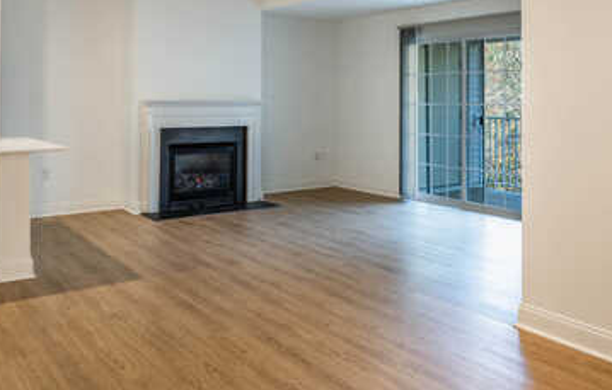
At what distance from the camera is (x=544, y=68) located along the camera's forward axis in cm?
311

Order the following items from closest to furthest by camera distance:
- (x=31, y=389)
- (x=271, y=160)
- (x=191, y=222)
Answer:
(x=31, y=389) → (x=191, y=222) → (x=271, y=160)

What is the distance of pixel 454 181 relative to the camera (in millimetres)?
7348

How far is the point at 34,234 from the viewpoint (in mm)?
5814

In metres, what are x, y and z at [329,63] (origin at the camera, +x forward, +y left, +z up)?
(8.60, -0.34, 1.83)

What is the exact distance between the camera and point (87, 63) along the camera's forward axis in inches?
265

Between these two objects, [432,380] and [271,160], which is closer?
[432,380]

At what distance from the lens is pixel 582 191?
2994 mm

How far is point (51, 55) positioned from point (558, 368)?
5.71m

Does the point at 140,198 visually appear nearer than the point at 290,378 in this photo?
No

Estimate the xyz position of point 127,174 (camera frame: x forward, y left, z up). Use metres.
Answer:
(6.97, 1.97, 0.24)

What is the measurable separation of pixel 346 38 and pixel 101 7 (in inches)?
128

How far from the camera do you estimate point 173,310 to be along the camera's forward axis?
3757mm

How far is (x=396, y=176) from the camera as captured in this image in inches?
309

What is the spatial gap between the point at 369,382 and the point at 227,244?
9.35 ft

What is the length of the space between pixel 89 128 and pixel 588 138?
5.38 metres

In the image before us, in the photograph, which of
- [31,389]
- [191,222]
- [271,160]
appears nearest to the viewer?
[31,389]

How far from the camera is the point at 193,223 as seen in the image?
6.32 meters

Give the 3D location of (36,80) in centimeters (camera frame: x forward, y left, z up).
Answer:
(643, 275, 118)

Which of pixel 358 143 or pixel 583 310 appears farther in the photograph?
pixel 358 143

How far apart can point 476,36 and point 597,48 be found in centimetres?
397

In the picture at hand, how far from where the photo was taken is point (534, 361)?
294 cm

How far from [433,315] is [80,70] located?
4848mm
